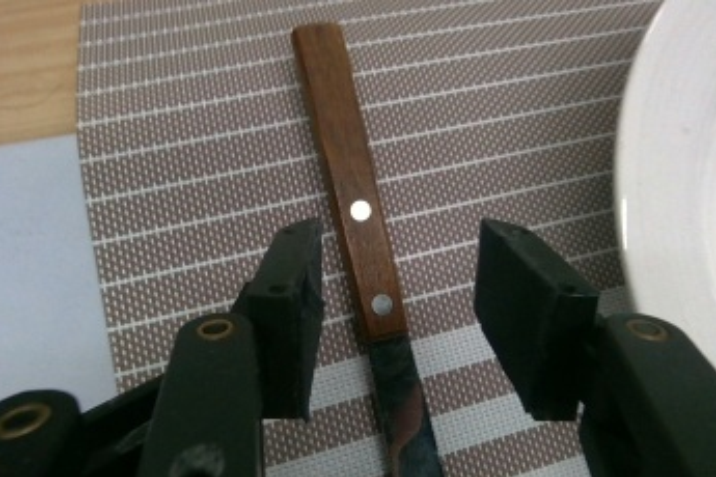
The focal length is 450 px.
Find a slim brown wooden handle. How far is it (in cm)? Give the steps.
Location: (320, 44)
Edges: (327, 186), (374, 175)
Span in pixels = sqrt((374 - 327)^2 + (186 - 175)^2) = 48 px
Physical span: about 1.4 cm
Depth = focal length * physical span / span in pixels = 450 * 1.4 / 48 = 13.1 cm
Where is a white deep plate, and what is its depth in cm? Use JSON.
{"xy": [704, 175], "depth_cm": 13.9}
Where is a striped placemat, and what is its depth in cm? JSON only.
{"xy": [490, 77], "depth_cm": 15.6}
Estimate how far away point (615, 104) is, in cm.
15.9
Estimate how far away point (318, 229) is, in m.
0.101
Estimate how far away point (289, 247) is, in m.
0.090
